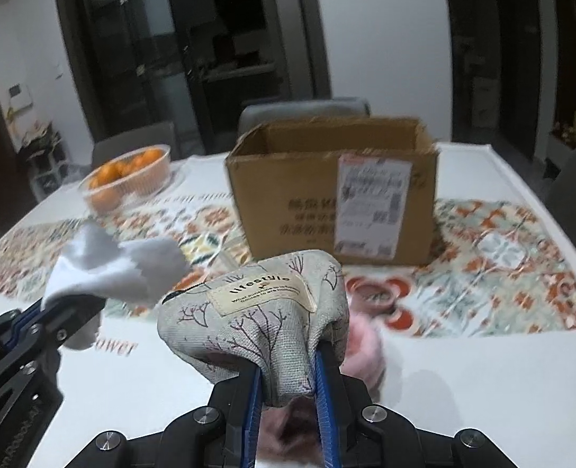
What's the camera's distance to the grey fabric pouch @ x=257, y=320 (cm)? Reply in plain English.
Measured from the camera, the grey fabric pouch @ x=257, y=320 is 11.6 centimeters away.
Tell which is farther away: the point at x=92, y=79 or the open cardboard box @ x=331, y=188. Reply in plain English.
Depth comparison of the point at x=92, y=79 and the open cardboard box @ x=331, y=188: the farther is the point at x=92, y=79.
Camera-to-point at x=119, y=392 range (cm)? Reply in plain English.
The point at x=119, y=392 is at a depth of 28.7 centimeters.
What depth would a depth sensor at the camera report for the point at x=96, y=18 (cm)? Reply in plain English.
The point at x=96, y=18 is at a depth of 146.6 centimeters.
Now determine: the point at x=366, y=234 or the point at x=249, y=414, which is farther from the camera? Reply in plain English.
Checking the point at x=366, y=234 against the point at x=249, y=414, the farther from the camera turns out to be the point at x=366, y=234.
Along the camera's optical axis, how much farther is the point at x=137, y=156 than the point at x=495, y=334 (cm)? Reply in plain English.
The extra depth of the point at x=137, y=156 over the point at x=495, y=334 is 52.7 centimeters.
